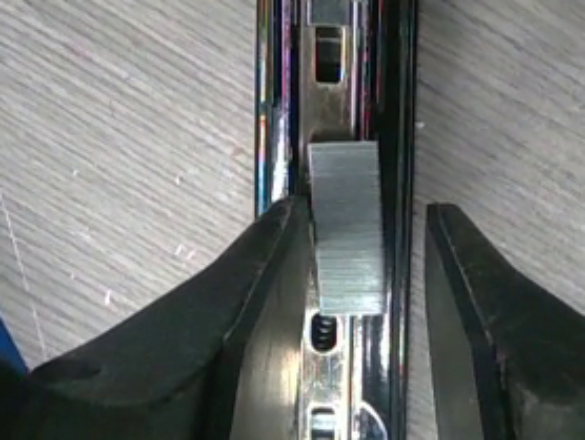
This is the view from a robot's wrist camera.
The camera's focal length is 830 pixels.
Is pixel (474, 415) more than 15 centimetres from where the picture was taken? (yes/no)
No

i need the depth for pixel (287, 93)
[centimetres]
~14.9 centimetres

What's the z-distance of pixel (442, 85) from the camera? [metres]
~0.172 metres

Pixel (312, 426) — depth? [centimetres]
~17.2 centimetres

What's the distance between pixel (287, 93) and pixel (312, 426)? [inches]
~2.7 inches

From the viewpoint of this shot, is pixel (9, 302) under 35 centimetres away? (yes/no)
Yes

